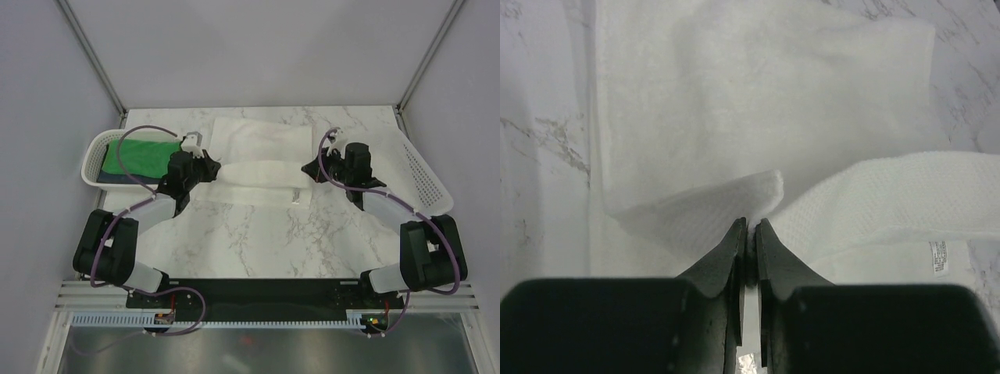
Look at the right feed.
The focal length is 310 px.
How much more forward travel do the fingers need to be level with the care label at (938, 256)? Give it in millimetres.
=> 76 millimetres.
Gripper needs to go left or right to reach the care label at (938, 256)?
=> Right.
